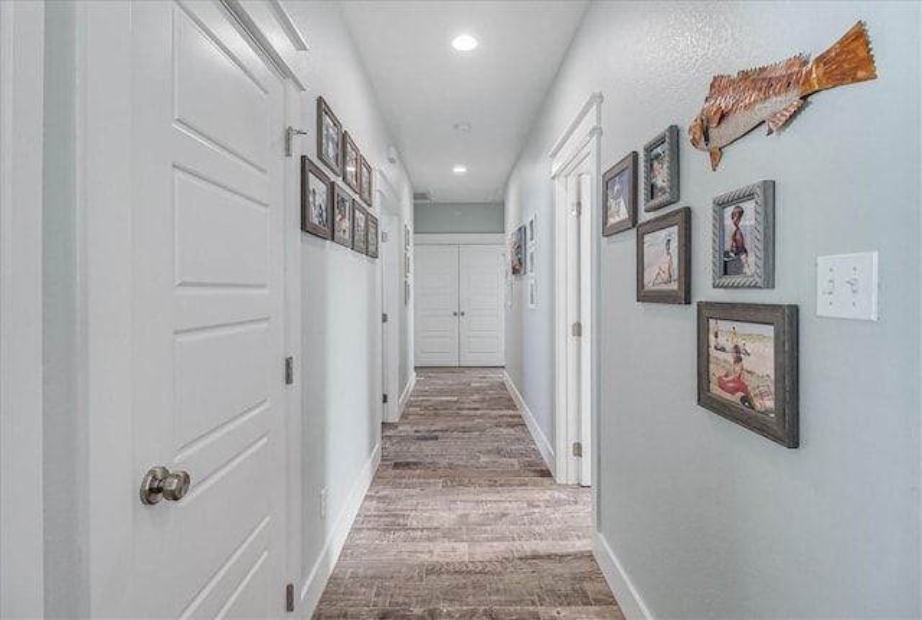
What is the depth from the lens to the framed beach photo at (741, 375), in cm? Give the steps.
Edge pixels: (785, 303), (786, 448)
Actual size across the line of sight ≈ 30.7 cm
Size in the image = √((786 − 785)² + (448 − 303)²) = 145 px
Focal length ≈ 510 px
Depth = focal length × actual size / size in the image = 510 × 30.7 / 145 = 108.0 cm
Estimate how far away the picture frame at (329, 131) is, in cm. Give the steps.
Edge pixels: (318, 96), (340, 176)
Actual size across the line of sight ≈ 33.7 cm
Size in the image = √((340 − 318)² + (176 − 96)²) = 83 px
Depth = focal length × actual size / size in the image = 510 × 33.7 / 83 = 207.1 cm
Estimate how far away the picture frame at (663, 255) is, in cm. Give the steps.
Edge pixels: (678, 207), (677, 304)
Actual size across the line of sight ≈ 28.8 cm
Size in the image = √((678 − 677)² + (304 − 207)²) = 97 px
Depth = focal length × actual size / size in the image = 510 × 28.8 / 97 = 151.4 cm
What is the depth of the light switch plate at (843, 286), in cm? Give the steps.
Edge pixels: (848, 253), (847, 319)
Actual size across the line of sight ≈ 10.5 cm
Size in the image = √((848 − 847)² + (319 − 253)²) = 66 px
Depth = focal length × actual size / size in the image = 510 × 10.5 / 66 = 81.1 cm
